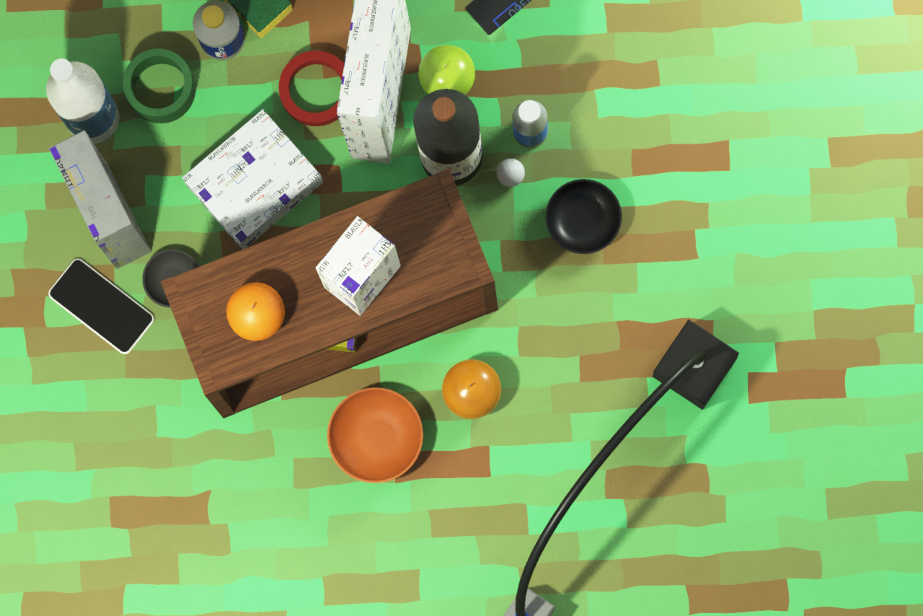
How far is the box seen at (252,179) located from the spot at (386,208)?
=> roughly 0.9 ft
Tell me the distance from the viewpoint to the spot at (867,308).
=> roughly 15.4 ft
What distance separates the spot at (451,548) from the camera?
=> roughly 15.3 ft
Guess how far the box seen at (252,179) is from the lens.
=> roughly 15.4 ft
